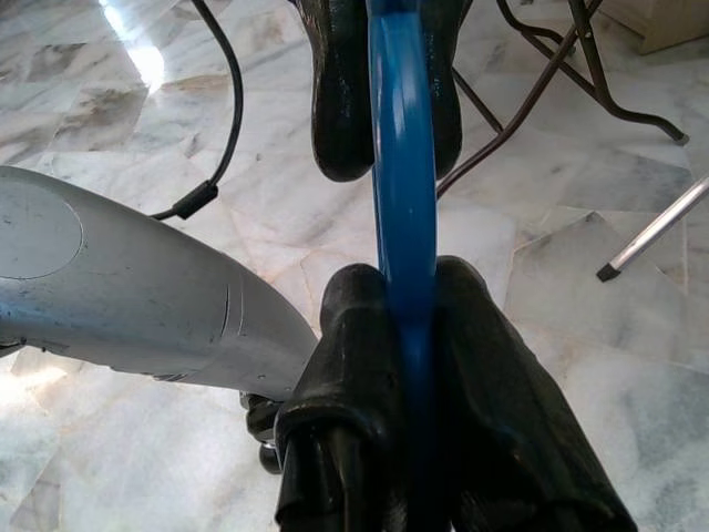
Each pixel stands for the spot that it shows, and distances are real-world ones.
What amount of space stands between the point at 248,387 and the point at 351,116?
27.3 cm

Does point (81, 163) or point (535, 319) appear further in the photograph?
point (81, 163)

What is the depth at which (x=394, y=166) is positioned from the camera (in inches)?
2.74

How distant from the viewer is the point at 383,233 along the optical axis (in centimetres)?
7.2

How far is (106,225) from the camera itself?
0.22m

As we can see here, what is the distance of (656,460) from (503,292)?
34.9 centimetres

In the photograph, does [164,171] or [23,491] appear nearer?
[23,491]

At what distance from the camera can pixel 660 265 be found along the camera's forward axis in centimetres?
84.4

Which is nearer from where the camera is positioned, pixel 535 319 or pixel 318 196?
pixel 535 319

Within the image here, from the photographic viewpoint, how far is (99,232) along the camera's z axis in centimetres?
21.1

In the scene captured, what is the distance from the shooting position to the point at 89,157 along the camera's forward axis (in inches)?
55.16

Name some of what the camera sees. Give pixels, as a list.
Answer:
- hanger (401,166)

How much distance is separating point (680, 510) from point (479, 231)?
562mm

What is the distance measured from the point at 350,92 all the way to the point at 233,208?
1085 millimetres

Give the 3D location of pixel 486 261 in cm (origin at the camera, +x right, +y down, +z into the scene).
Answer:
(26.6, 0.5, 91.3)

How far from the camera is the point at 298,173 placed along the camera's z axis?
1.16m

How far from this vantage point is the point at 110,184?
1.29 metres

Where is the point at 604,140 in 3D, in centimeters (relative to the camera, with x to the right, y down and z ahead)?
(58.5, -28.0, 105.4)
